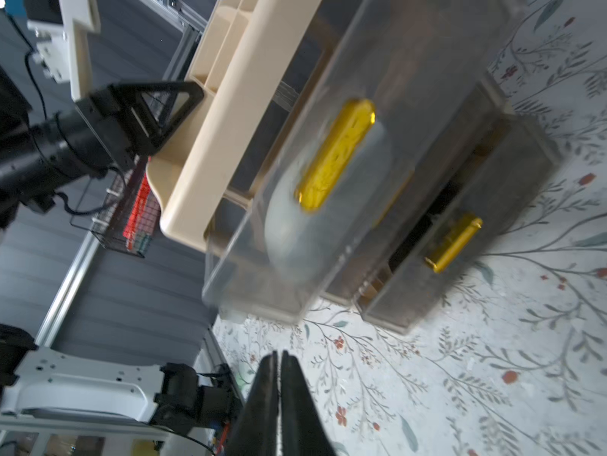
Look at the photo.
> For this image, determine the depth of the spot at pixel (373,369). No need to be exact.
Around 29 centimetres.
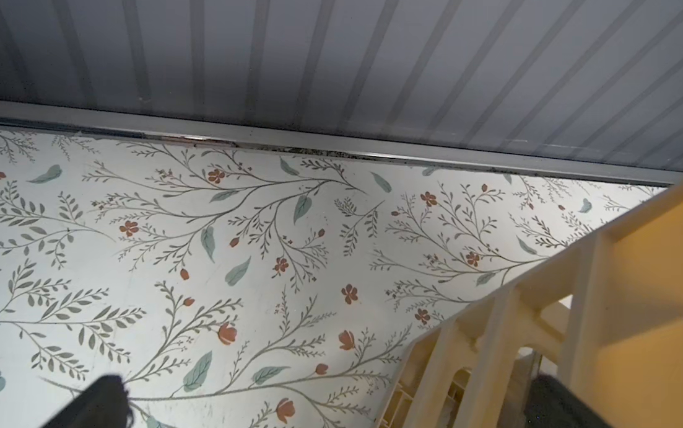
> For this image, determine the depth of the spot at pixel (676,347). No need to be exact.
Around 14 centimetres.
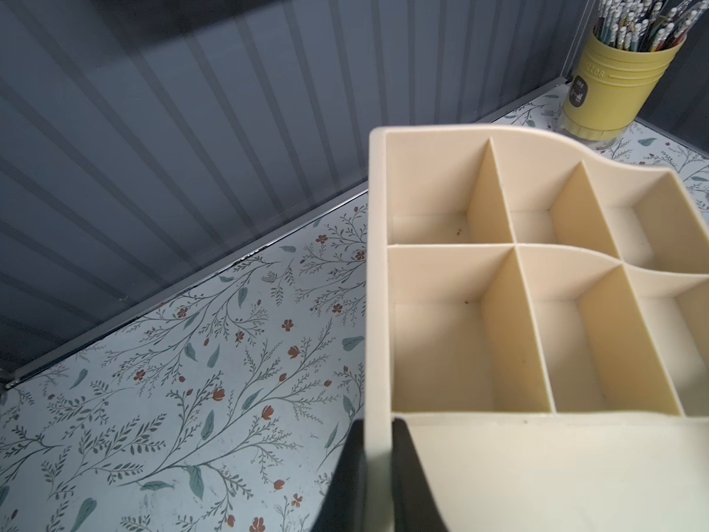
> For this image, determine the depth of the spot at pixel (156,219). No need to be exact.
Around 45 centimetres.
